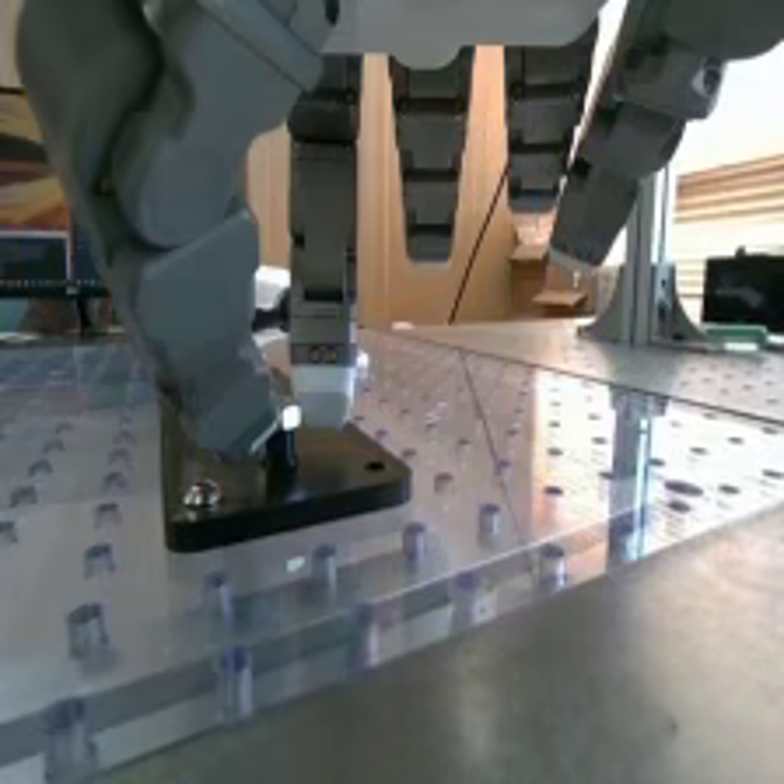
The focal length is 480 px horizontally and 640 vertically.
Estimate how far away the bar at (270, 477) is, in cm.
13.7
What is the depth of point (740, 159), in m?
2.263
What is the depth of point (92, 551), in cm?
11.6
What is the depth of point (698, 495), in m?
0.147
